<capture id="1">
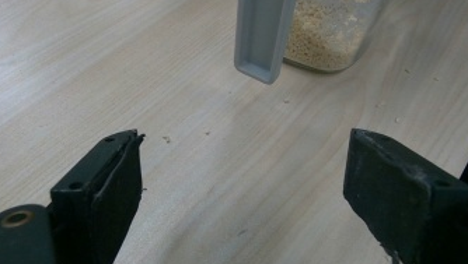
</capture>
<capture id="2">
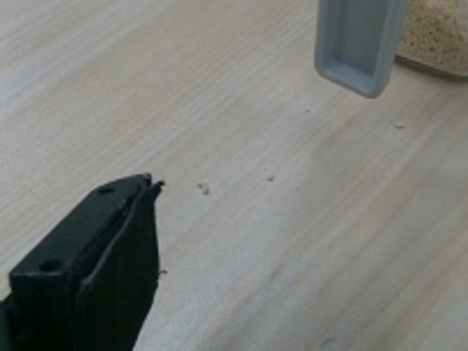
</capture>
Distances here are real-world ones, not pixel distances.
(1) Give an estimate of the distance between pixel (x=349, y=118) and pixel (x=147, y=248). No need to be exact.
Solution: 95 mm
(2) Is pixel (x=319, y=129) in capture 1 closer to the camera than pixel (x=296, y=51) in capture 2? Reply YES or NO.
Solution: YES
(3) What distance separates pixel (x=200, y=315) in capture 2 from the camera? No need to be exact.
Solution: 135 mm
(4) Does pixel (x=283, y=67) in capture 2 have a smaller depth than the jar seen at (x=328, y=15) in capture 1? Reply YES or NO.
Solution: NO
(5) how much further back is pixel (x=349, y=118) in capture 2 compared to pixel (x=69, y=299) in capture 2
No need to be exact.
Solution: 96 mm
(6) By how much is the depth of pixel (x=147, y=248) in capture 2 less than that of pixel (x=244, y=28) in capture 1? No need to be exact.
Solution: 35 mm
